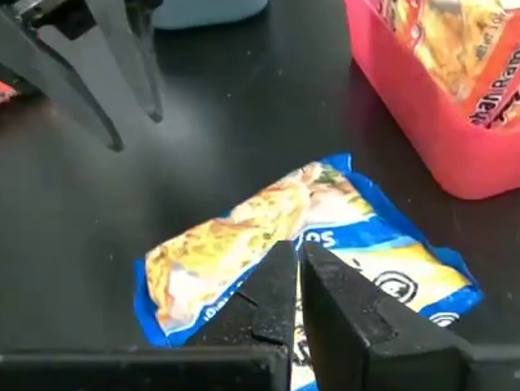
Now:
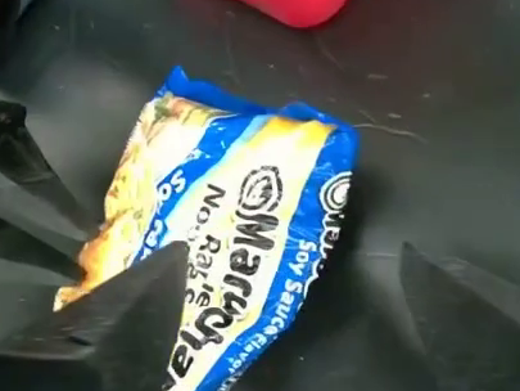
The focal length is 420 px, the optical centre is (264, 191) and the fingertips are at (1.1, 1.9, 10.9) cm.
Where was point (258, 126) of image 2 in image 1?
[405, 243]
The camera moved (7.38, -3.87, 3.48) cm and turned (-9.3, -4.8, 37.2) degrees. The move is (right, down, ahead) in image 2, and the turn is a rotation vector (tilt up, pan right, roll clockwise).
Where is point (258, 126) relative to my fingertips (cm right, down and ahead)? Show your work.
In image 1: (405, 243)
Lens distortion: small
Corrected for the turn = (405, 243) rotated by (9.3, 4.8, -37.2) degrees = (426, 68)
Parallax in x = 426 − 258 = 168 px
Pixels from centre = 426 − 264 = 162 px
Depth = (focal length × move right − pixels from centre × move ahead) / parallax = (420 × 7.38 − 162 × 3.48) / 168 = (3099.6 − 563.76) / 168 = 2535.84 / 168 = 15.1 cm
Right of the camera = (x − centre x) × depth / focal length = (258 − 264) × 15.1 / 420 = -0.2 cm
Down from the camera = (y − centre y) × depth / focal length = (126 − 191) × 15.1 / 420 = -2.3 cm
Offset = (right, down, depth) − fingertips = (-0.2, -2.3, 15.1) − (1.1, 1.9, 10.9) = (-1.3, -4.2, 4.2) cm
Between the fingers? no
